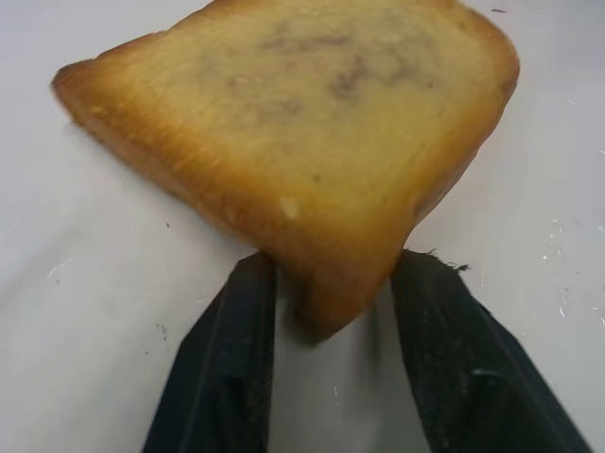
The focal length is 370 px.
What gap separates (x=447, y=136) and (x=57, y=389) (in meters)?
0.117

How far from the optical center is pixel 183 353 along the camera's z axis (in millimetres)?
72

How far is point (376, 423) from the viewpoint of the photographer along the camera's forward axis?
0.084m

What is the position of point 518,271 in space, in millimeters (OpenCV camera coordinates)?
(60, 12, 104)

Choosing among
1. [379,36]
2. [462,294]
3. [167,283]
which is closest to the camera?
[462,294]

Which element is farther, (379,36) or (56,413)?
(379,36)

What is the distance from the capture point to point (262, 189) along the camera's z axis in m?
0.087

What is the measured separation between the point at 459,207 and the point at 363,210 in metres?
0.039

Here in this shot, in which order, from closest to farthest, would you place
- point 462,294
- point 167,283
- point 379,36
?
point 462,294
point 167,283
point 379,36

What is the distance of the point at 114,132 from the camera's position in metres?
0.098

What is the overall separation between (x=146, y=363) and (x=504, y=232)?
103 millimetres

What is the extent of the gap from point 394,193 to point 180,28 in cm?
9.2

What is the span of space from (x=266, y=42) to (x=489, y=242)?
0.087 metres

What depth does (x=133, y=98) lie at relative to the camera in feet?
0.315

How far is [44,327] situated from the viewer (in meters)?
0.092

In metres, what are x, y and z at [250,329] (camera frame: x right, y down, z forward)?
(-0.010, 0.020, 0.073)

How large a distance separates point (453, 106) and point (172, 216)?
0.283ft

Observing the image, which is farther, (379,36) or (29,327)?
(379,36)

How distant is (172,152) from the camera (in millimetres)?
89

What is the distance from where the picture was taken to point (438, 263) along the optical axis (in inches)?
3.47

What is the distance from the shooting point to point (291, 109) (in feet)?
0.334

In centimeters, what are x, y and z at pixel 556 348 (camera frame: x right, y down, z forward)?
(6.4, 3.0, 9.4)
